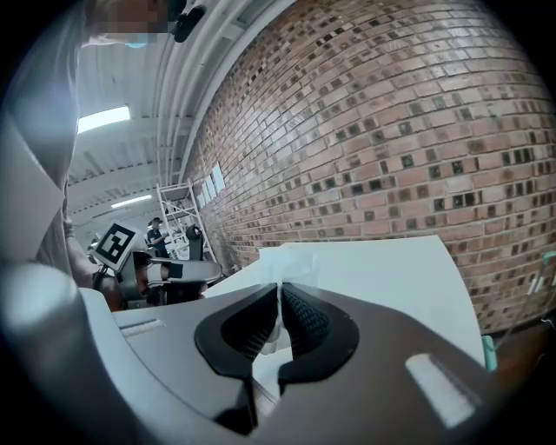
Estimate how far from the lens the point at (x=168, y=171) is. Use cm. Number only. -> 262.0
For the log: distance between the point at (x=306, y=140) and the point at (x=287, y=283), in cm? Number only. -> 67.5
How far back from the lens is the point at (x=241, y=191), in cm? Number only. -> 109.8
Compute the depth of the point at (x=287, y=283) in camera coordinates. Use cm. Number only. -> 10.3
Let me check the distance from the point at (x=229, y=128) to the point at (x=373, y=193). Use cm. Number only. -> 120.5
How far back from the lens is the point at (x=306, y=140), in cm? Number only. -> 59.2
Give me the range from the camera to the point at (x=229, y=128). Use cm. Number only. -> 97.9
